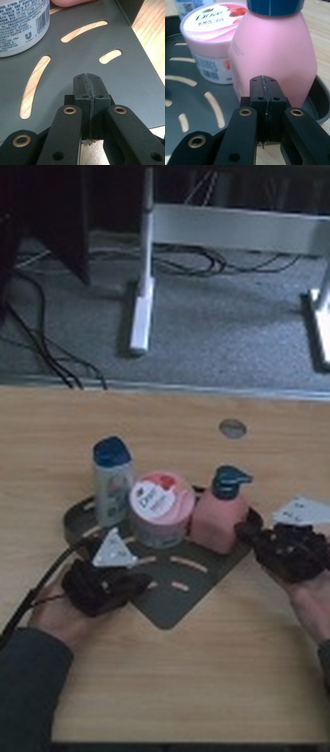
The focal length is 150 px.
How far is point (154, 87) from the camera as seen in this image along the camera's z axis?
0.412 ft

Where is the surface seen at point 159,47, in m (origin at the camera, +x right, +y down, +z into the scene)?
(0.075, -0.035, 0.153)

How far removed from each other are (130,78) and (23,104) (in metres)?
0.087

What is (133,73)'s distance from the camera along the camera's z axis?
130mm

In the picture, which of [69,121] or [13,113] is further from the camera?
[13,113]

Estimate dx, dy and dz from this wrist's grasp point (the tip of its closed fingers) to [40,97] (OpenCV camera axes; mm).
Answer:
(-32, 3, -7)

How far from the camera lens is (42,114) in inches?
3.97

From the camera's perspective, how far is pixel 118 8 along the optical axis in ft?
0.569

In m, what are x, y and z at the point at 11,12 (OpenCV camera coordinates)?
(-0.045, -0.044, 0.090)

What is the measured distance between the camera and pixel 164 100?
12.1 cm

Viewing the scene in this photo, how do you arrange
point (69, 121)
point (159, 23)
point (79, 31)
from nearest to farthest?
point (69, 121), point (79, 31), point (159, 23)

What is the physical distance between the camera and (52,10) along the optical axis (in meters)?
0.158

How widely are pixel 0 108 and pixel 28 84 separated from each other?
25 millimetres

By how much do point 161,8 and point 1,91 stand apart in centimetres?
20.2

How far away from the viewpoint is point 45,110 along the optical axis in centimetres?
10.2

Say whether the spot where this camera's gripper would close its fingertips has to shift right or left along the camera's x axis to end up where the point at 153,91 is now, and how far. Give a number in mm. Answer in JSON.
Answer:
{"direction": "right", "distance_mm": 55}

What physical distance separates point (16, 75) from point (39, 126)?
0.147ft

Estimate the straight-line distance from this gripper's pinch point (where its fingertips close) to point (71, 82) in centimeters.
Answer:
1.3

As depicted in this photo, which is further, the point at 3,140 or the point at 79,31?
the point at 79,31

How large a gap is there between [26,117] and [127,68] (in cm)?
9.1

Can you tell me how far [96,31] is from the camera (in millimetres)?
150

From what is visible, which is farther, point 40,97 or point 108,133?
point 40,97

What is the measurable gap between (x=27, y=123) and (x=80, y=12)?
0.127 m

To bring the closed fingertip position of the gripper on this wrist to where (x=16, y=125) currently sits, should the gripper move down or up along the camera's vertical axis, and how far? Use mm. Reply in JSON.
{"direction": "down", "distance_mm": 21}

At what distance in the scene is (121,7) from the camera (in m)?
0.169

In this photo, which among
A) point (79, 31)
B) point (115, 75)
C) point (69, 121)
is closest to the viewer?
point (69, 121)

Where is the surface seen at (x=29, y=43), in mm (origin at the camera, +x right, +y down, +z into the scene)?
(-44, -32, 119)
